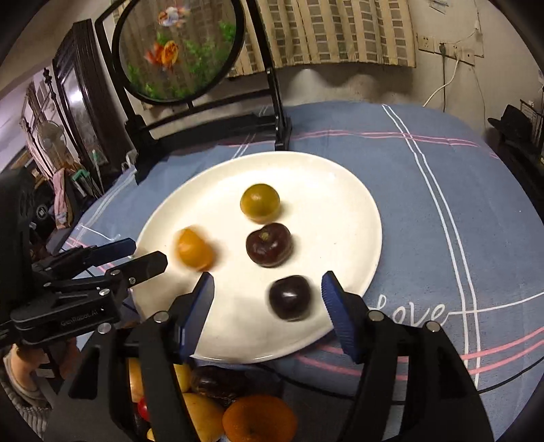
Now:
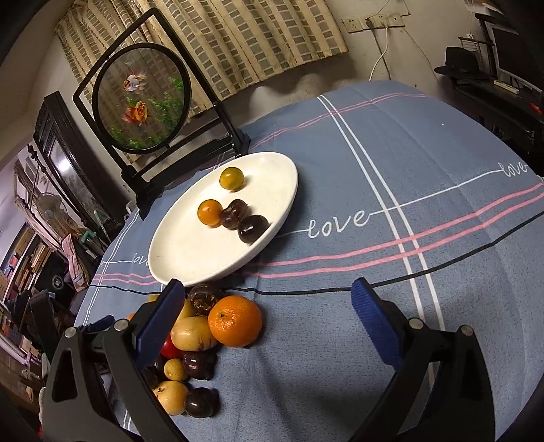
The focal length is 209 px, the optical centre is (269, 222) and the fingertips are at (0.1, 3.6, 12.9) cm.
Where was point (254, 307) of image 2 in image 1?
[293, 423]
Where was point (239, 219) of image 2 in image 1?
[278, 259]
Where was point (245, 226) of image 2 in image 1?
[285, 291]
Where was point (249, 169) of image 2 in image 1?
[305, 178]
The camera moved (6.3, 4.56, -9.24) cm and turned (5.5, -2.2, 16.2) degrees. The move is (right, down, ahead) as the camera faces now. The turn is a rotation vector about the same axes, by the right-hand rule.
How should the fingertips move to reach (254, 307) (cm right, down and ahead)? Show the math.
Same point in image 1: (293, 423)
Lens distortion: too large to triangulate
Estimated depth ≈ 16.0 cm
Right of the camera ≈ -1.2 cm
Down from the camera ≈ 7.0 cm
Offset = (right, down, depth) - fingertips = (-1.2, 7.0, 16.0) - (0.1, 3.6, 12.9) = (-1.3, 3.4, 3.1) cm
Would closing now pinch that exact spot? no
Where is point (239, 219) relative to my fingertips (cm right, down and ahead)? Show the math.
Same point in image 1: (278, 259)
Lens distortion: small
Without the rotation = (278, 259) rotated by (-5.5, 2.2, -16.2) degrees = (299, 275)
Parallax in x = 299 - 239 = 60 px
Pixels from centre = 299 - 269 = 30 px
Depth = (focal length * move right - pixels from centre * move ahead) / parallax = (209 * 6.3 - 30 * (-9.24)) / 60 = (1316.7 - (-277.2)) / 60 = 1593.9 / 60 = 26.6 cm
Right of the camera = (x - centre x) * depth / focal length = (239 - 269) * 26.6 / 209 = -3.8 cm
Down from the camera = (y - centre y) * depth / focal length = (219 - 222) * 26.6 / 209 = -0.4 cm
Offset = (right, down, depth) - fingertips = (-3.8, -0.4, 26.6) - (0.1, 3.6, 12.9) = (-3.9, -4.0, 13.7) cm
Would closing now pinch that exact spot? no
